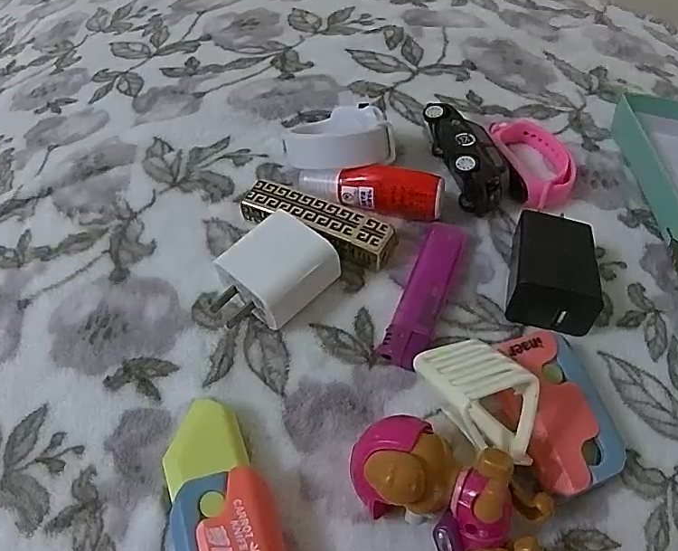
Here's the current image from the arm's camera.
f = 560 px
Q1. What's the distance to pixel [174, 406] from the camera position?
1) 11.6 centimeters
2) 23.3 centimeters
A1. 2)

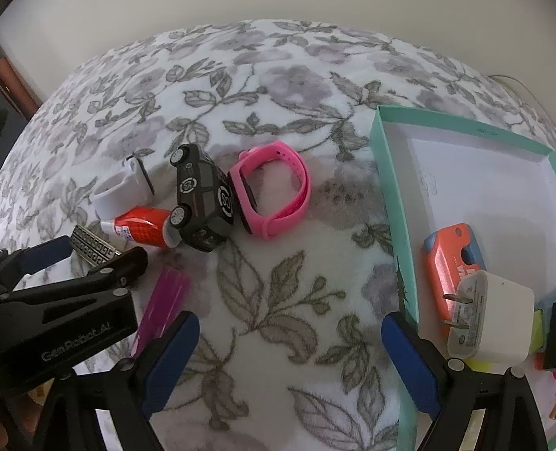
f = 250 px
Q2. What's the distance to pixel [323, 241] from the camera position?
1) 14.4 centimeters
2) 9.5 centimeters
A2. 1)

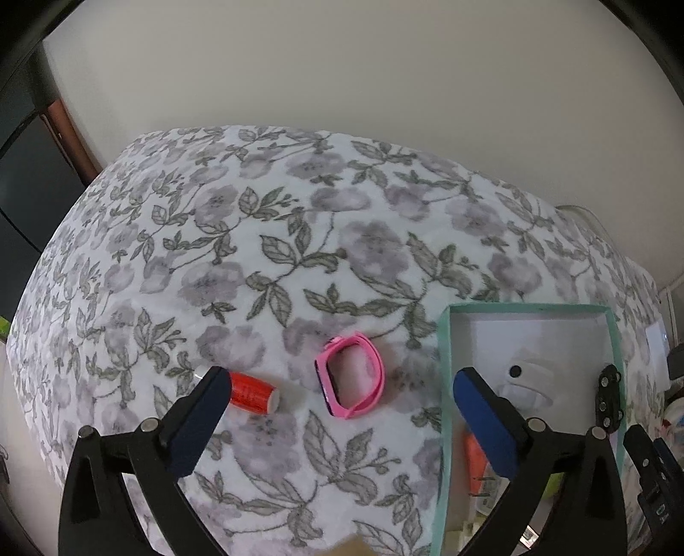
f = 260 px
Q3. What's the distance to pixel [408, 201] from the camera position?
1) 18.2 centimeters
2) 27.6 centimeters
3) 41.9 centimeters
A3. 2)

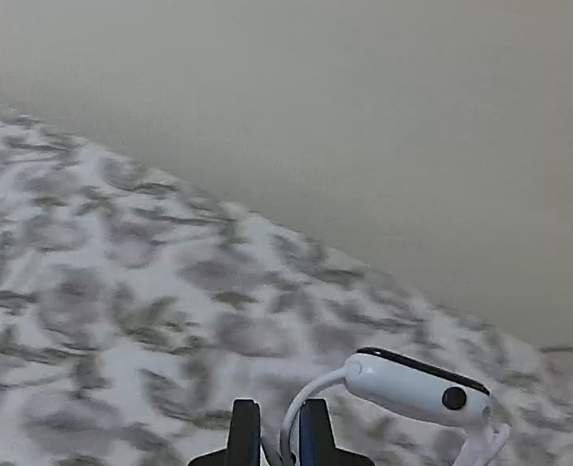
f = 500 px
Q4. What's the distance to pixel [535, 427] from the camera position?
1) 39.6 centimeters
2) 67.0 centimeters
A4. 1)

